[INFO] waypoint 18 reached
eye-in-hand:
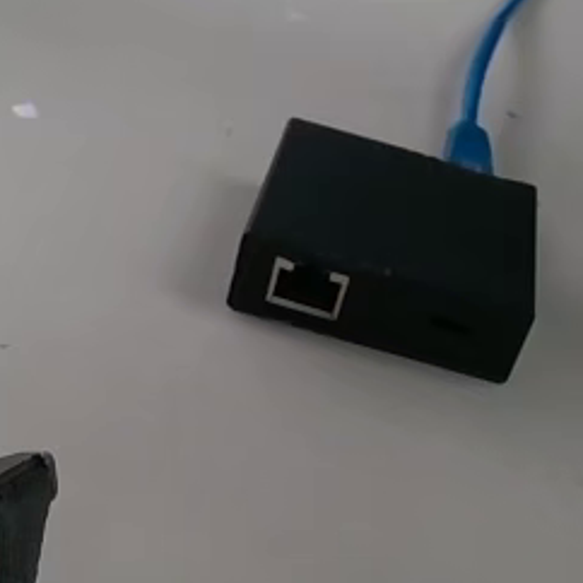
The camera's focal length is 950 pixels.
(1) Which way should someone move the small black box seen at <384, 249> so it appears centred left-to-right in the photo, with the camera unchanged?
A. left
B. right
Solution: A
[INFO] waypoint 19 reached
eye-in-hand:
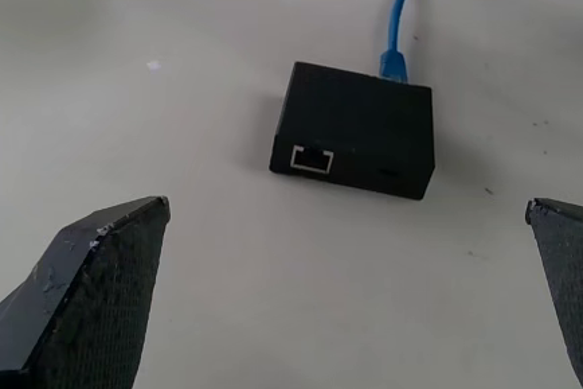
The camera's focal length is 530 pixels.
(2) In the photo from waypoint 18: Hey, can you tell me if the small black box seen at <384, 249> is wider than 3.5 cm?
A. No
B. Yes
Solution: B
